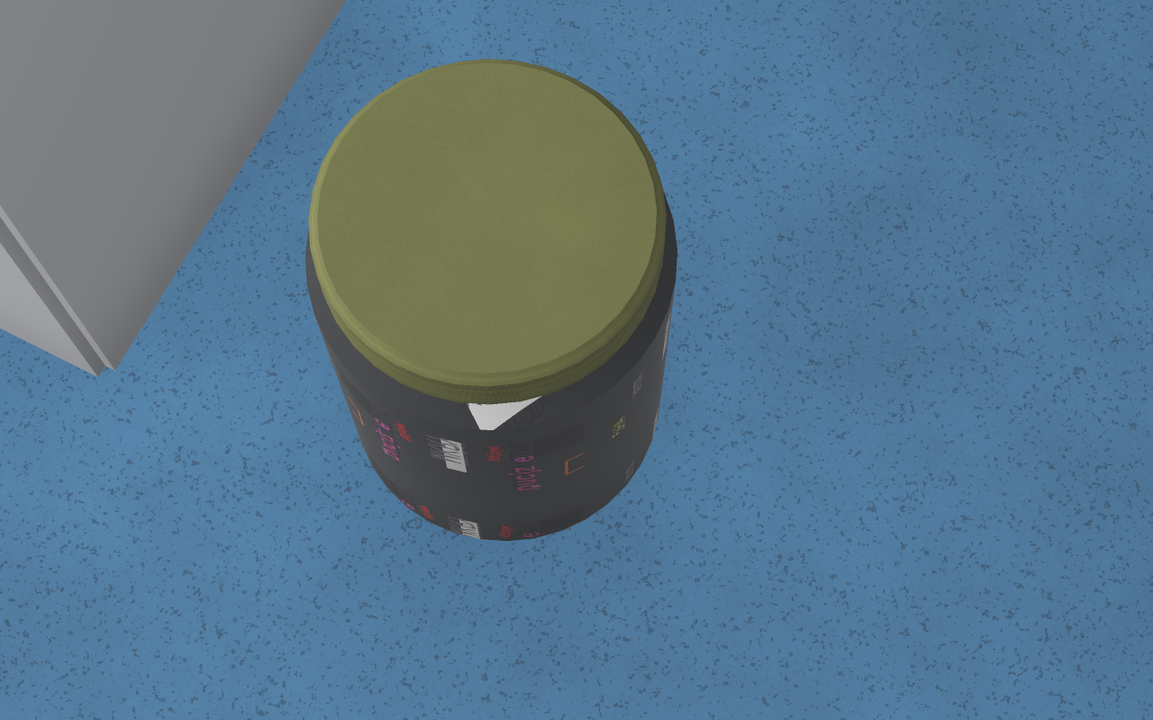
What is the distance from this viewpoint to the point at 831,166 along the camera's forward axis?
50.4cm

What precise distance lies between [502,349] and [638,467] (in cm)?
11.3

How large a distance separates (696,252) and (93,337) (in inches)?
6.13

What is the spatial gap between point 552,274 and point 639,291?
0.017 meters

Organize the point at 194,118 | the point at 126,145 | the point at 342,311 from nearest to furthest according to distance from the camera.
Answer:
the point at 342,311, the point at 126,145, the point at 194,118

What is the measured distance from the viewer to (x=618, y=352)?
381 millimetres

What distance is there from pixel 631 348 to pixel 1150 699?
0.558 ft

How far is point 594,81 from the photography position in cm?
51.3

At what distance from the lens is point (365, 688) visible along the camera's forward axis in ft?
1.500

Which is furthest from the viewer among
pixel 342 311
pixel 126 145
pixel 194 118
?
pixel 194 118

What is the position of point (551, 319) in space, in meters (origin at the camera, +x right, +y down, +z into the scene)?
(-0.005, -0.008, 0.365)

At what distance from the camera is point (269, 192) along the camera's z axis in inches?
19.77

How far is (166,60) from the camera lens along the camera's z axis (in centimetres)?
43.2

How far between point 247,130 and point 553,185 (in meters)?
0.149

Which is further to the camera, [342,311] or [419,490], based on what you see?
[419,490]

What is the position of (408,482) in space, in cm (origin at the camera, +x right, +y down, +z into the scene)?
(-3.9, 2.9, 43.9)

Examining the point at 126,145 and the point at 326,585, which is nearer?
the point at 126,145

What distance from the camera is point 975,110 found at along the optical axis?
51.0 centimetres

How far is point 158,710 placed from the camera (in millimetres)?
456

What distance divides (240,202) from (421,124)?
0.135m

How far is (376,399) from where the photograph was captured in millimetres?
385

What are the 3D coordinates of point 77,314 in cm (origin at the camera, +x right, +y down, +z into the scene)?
(-11.9, -1.1, 44.8)
